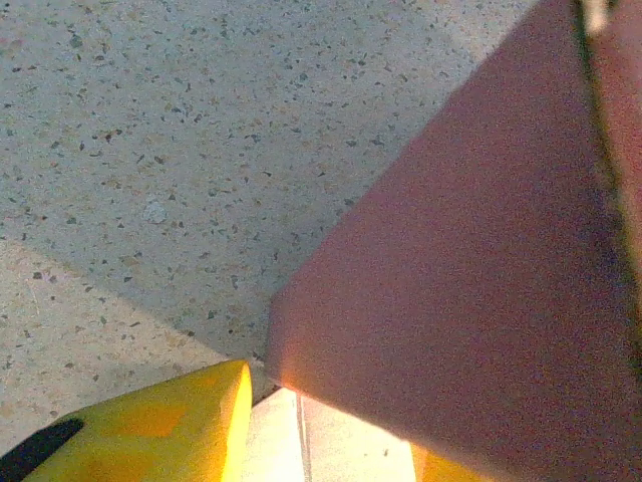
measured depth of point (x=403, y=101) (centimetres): 17.5
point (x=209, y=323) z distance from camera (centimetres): 13.2
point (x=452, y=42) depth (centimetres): 19.2
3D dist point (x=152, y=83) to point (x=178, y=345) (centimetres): 9.7
